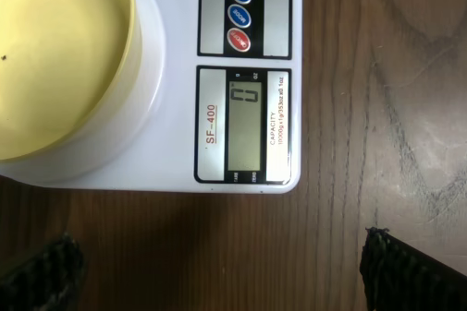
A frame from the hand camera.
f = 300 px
(1) Can you tell me the distance from the gripper's fingers to the pale yellow bowl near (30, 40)?
(A) 635 mm
(B) 312 mm
(C) 153 mm
(D) 75 mm
Solution: C
(2) To get my fingers lined up with the scale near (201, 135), which way and how far do I move sideways, in mm?
Solution: Left by 12 mm.
